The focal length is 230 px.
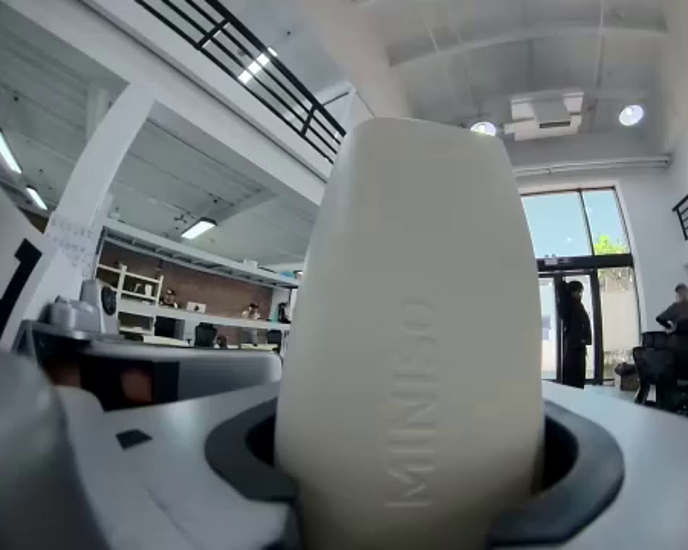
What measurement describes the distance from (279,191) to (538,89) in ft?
17.860

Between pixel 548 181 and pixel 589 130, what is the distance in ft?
6.033

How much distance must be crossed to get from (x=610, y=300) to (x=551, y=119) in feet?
12.727

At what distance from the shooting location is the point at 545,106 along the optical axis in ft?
8.055

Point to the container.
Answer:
[410,372]

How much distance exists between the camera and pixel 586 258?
312.2 centimetres

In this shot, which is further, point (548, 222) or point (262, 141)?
point (548, 222)

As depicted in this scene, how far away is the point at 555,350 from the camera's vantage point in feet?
10.966

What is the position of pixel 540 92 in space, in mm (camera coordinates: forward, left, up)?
(2404, -3304, 3357)

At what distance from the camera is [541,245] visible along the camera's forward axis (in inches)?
152.23

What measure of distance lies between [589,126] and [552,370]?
5829 mm

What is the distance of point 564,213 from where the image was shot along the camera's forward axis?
3.598 meters

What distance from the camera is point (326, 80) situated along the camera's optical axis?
3.638m

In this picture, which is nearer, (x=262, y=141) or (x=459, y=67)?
(x=262, y=141)

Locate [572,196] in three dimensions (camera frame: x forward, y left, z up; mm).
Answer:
(3509, -5267, 1866)

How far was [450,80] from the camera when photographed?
3.448 metres

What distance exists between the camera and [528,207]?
165.24 inches

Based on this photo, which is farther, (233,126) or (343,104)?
(343,104)
